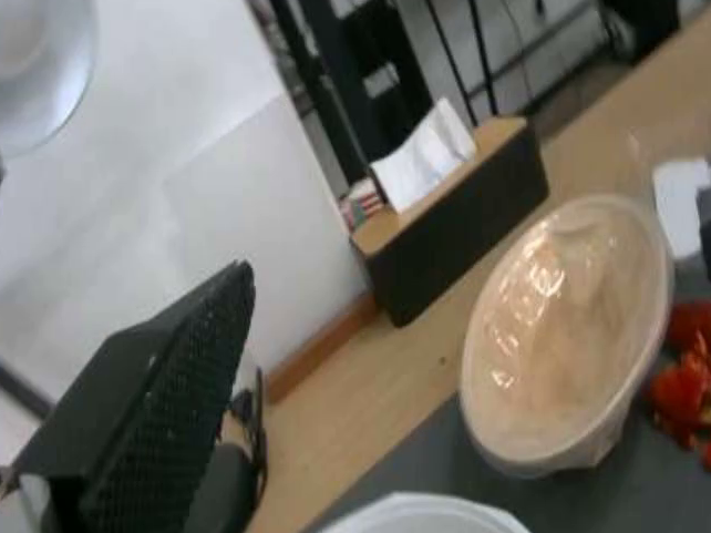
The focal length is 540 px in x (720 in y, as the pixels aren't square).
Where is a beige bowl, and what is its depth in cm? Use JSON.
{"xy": [567, 340], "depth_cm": 43.4}
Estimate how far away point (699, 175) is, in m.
0.526
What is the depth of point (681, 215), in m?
0.493
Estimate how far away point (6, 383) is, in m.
0.511
